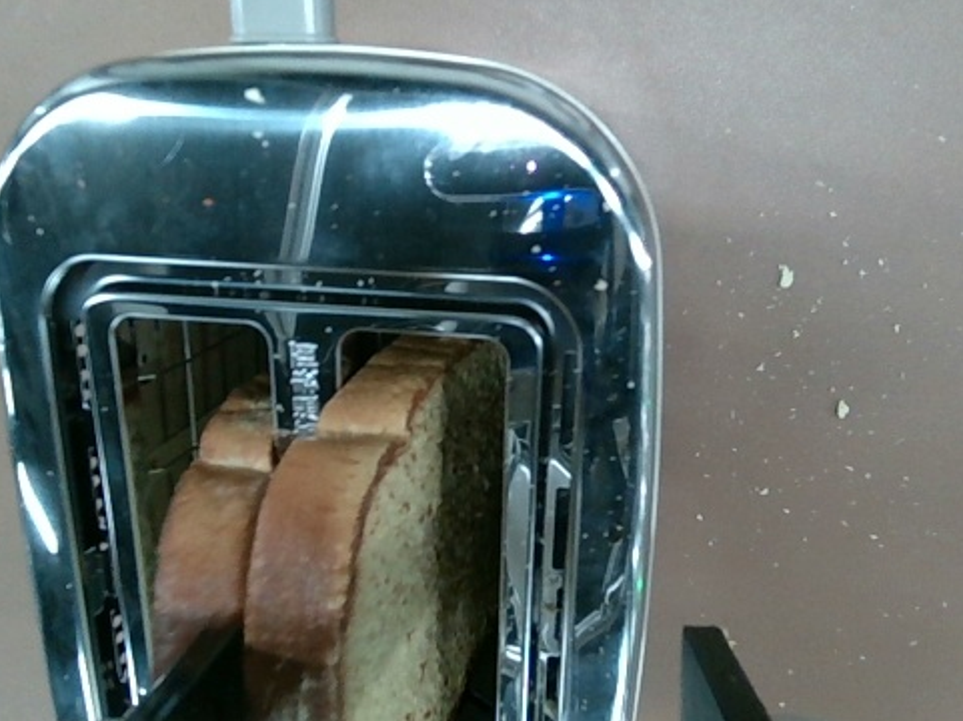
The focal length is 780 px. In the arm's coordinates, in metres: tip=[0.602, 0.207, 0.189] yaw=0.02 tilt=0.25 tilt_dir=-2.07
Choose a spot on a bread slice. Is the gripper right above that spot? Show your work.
Bread slice: pixel (371, 605)
Going straight down, the gripper lands at: (505, 503)
Offset right in the picture ≈ -0.015 m
Offset up in the picture ≈ 0.018 m, ignoring height (the point only appears below the landing spot because of the viewpoint)
Picture right, in the arm's axes = (cos(yaw), sin(yaw)) = (cos(0.02), sin(0.02)) = (1.000, 0.020)
Picture up, in the arm's axes = (-sin(yaw), cos(yaw)) = (-0.020, 1.000)
Move = offset right · picture right + offset up · picture up = -0.015 · (1.000, 0.020) + 0.018 · (-0.020, 1.000) = (-0.015, 0.018) m
Goal = tip + move = (0.602, 0.207) + (-0.015, 0.018) = (0.587, 0.225) m
Length of the move = √((-0.015)² + 0.018²) = 0.023 m
Lined up (within 0.02 m)? 0.023 ≥ 0.02, so no
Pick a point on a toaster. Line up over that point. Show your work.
Toaster: pixel (287, 199)
Going straight down, the gripper lands at: (505, 503)
Offset right in the picture ≈ -0.035 m
Offset up in the picture ≈ 0.093 m
Picture right, in the arm's axes = (cos(yaw), sin(yaw)) = (cos(0.02), sin(0.02)) = (1.000, 0.020)
Picture up, in the arm's axes = (-sin(yaw), cos(yaw)) = (-0.020, 1.000)
Move = offset right · picture right + offset up · picture up = -0.035 · (1.000, 0.020) + 0.093 · (-0.020, 1.000) = (-0.037, 0.092) m
Goal = tip + move = (0.602, 0.207) + (-0.037, 0.092) = (0.565, 0.299) m
Length of the move = √((-0.037)² + 0.092²) = 0.099 m
Already lined up (within 0.02 m)? 0.099 ≥ 0.02, so no
